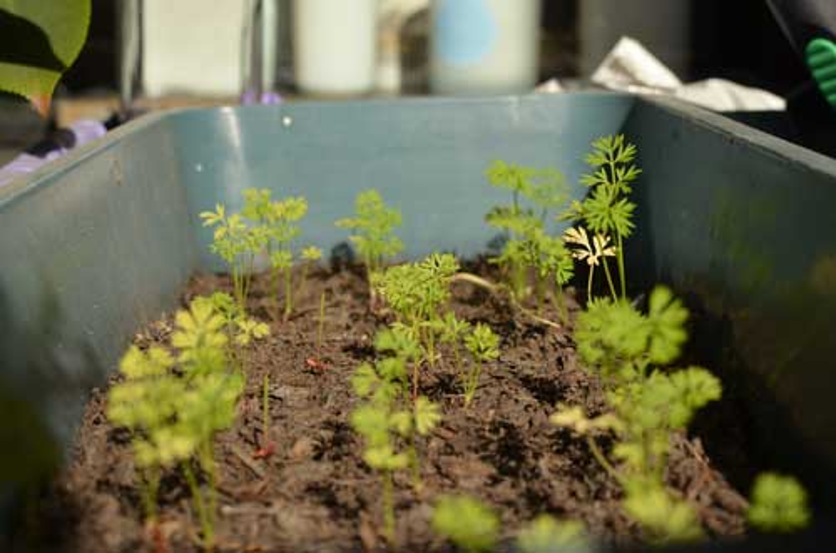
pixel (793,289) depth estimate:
17.5 inches.
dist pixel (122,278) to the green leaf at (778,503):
10.4 inches.
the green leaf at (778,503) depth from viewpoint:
14.4 inches.
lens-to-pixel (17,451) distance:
15.4 inches.
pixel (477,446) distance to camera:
18.3 inches.
